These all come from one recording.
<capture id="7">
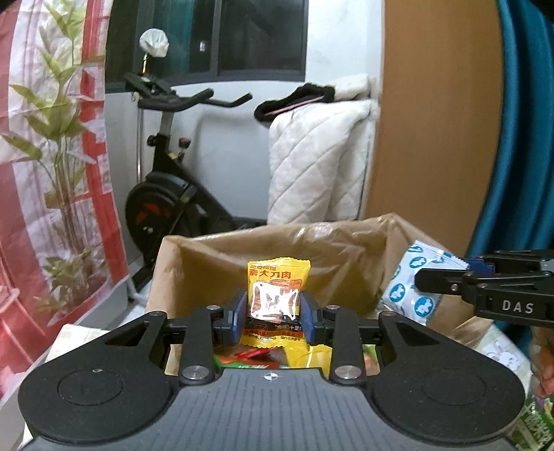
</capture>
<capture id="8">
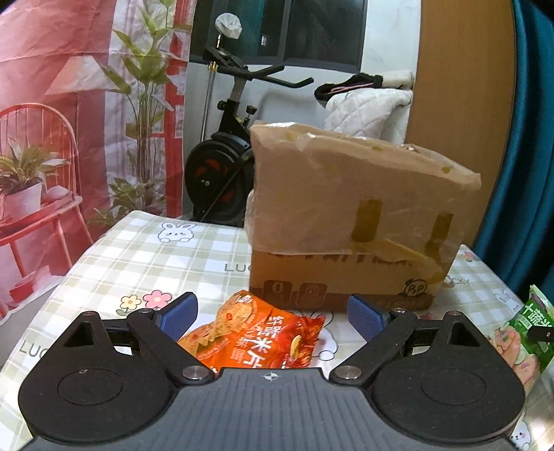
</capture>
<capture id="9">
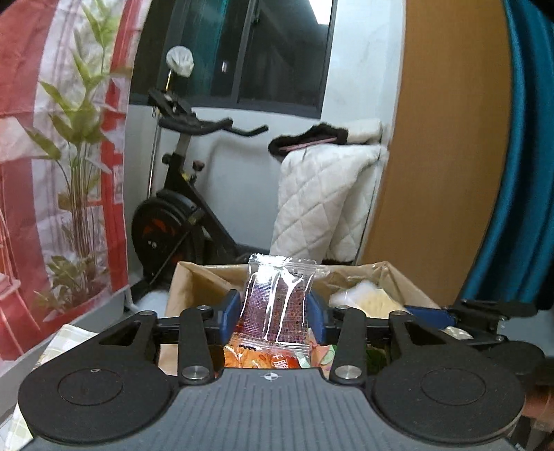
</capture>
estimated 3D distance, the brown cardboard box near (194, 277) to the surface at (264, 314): 0.172 m.
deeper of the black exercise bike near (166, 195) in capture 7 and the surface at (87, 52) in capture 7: The black exercise bike near (166, 195) in capture 7.
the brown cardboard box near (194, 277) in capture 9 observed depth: 0.294 m.
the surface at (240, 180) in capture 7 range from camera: 1.268 m.
